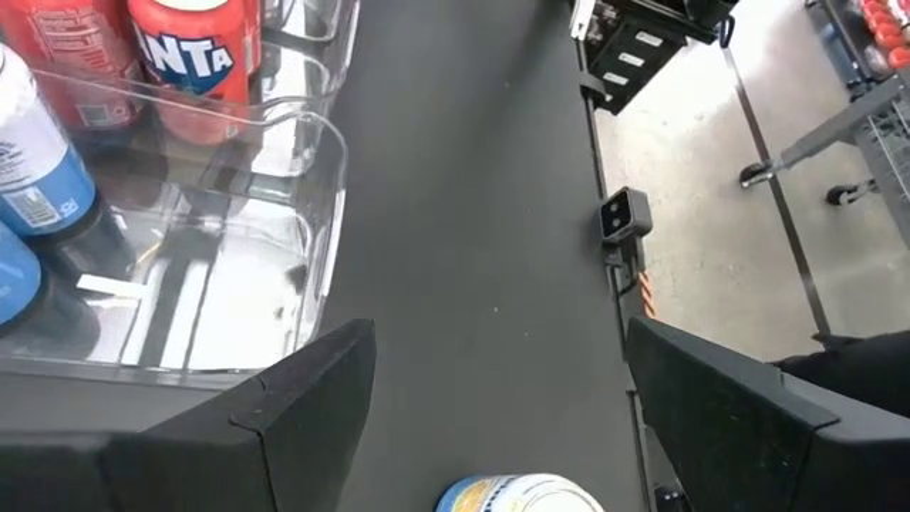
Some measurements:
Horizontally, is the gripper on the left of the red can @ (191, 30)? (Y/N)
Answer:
N
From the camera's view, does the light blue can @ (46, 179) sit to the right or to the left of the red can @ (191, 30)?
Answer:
left
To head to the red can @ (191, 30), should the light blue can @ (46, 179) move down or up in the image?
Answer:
up
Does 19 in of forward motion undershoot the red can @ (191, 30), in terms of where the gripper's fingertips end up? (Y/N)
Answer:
N
